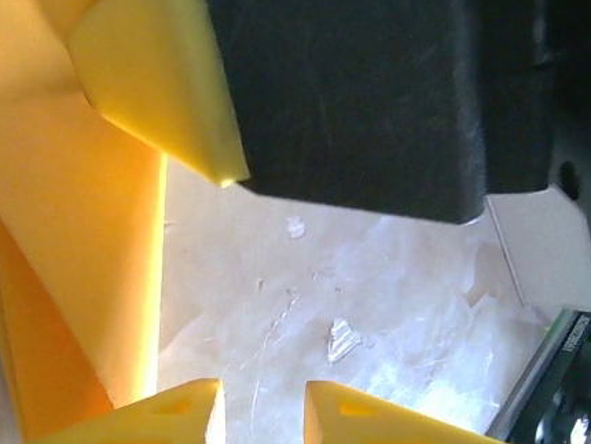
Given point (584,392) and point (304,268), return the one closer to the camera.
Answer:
Point (304,268) is closest.
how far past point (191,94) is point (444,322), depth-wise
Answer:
About 15.3 centimetres.
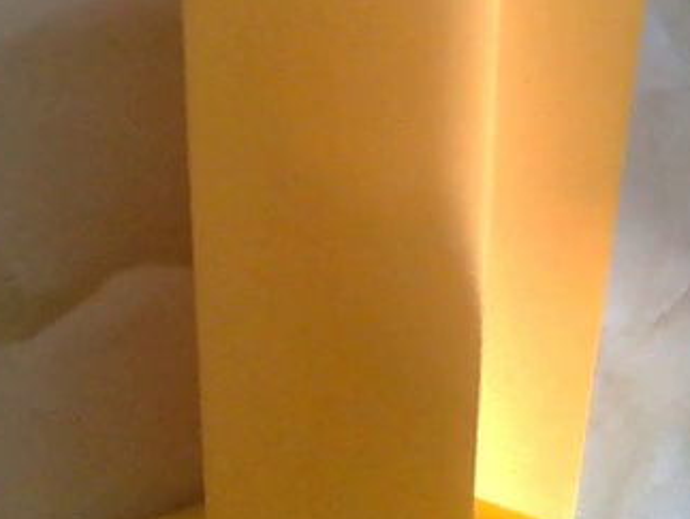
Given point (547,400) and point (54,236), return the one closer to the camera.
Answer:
Point (54,236) is closest.
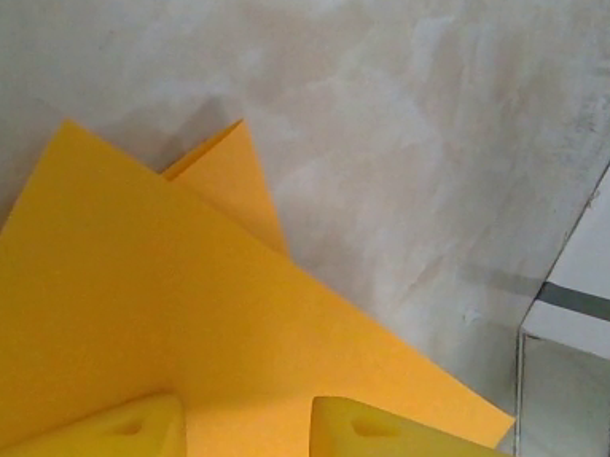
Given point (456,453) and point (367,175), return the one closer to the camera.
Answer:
Point (456,453) is closest.
